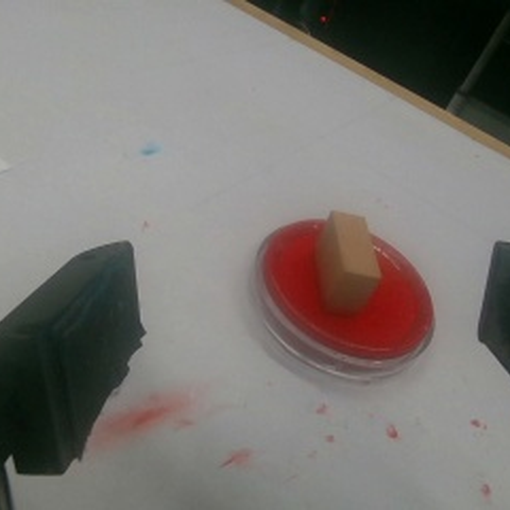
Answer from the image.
How wide does the small tan block measure, in mm? A rough figure will do. Just the number.
=> 22
How long is the small tan block, as best you can tell, in mm? A rough figure will do. Just the number.
=> 40
Find the distance between the small tan block and the camera. Answer in mm. A rough figure will do. Just the number.
=> 166
Not the pixel distance, the real one: how far is the small tan block located at x=347, y=262 from the dish located at x=377, y=332, in mm? A rough figure will do. Just the number.
=> 33
